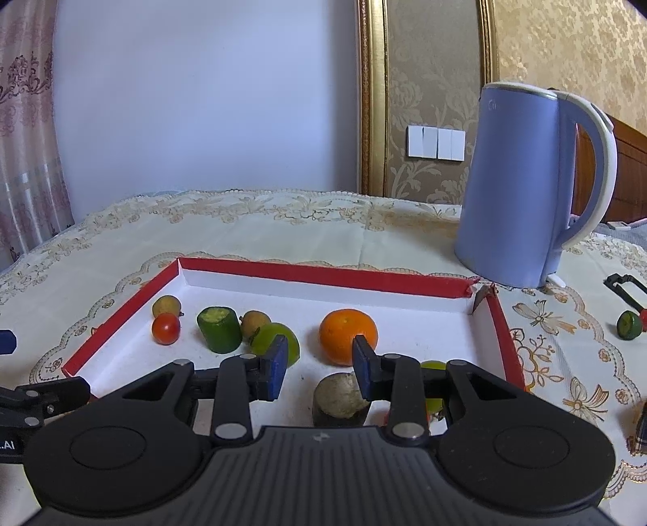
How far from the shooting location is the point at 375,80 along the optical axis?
0.67 m

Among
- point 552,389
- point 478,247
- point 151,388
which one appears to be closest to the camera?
point 151,388

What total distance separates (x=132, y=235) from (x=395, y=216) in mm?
464

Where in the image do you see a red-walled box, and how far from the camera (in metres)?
(324, 275), 0.279 metres

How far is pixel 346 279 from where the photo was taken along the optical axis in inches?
10.83

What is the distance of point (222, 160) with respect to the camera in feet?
2.92

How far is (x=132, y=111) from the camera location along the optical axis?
0.80 m

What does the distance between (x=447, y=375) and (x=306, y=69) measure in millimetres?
913

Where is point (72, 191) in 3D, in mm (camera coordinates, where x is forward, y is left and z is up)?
(938, 1058, 335)

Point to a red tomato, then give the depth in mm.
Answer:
[166,329], 228 mm

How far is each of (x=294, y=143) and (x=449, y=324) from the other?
77.5 cm

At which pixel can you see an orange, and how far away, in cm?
(344, 334), 20.6 cm

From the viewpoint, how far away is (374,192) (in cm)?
82.0

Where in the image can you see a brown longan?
(166, 306)

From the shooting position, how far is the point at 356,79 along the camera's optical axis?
0.75 m

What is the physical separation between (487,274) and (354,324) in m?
0.21

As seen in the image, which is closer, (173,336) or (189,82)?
(173,336)

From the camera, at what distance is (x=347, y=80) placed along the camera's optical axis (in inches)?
29.84

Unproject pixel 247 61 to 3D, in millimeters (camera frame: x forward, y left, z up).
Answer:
(736, 221, 630)

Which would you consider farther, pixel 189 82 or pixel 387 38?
pixel 189 82

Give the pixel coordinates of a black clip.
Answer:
(621,291)

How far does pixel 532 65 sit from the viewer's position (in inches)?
24.25

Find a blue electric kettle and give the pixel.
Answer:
[522,186]
